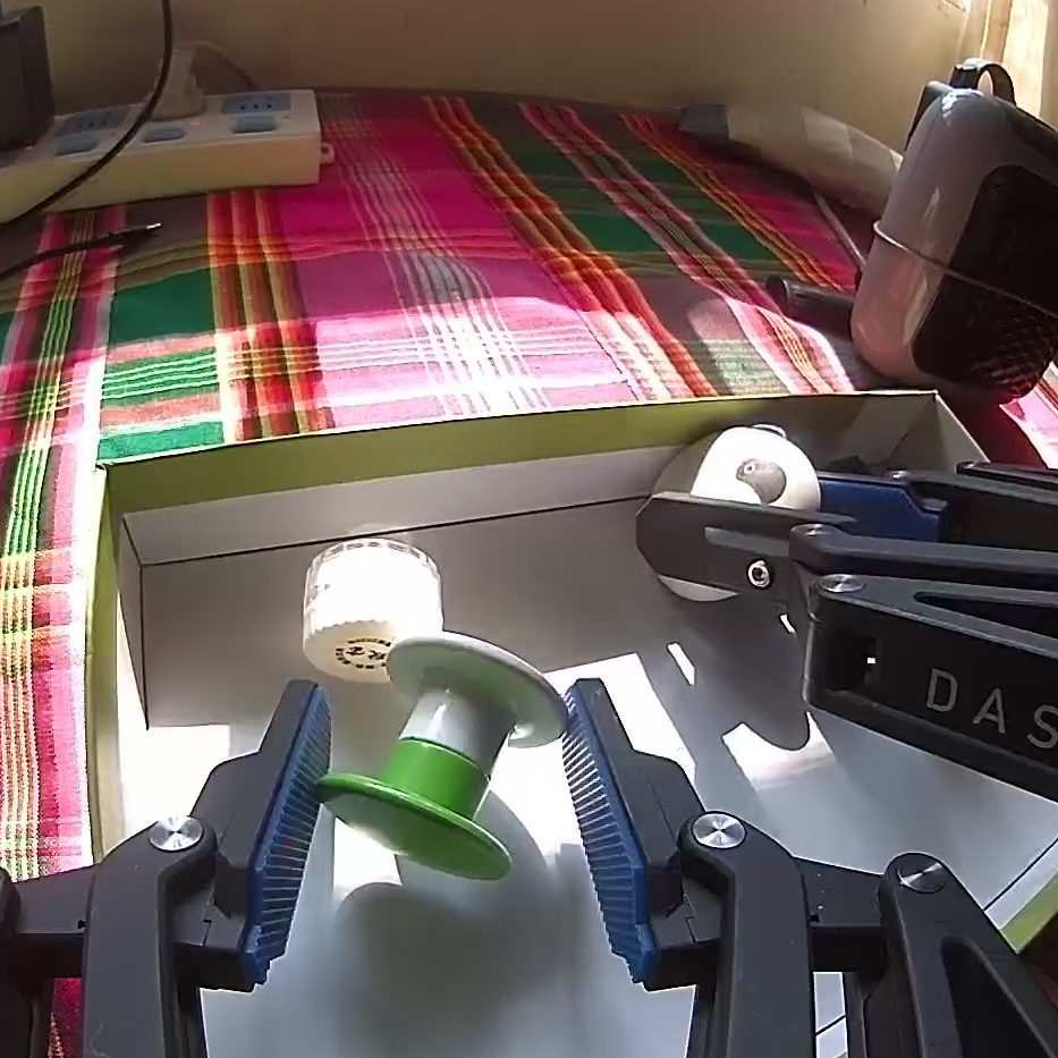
[INFO] depth order the power strip vs the green-and-white suction knob at (479, 699) - farther: the power strip
[INFO] est. distance the green-and-white suction knob at (479, 699) to the small white roll at (372, 591): 3 cm
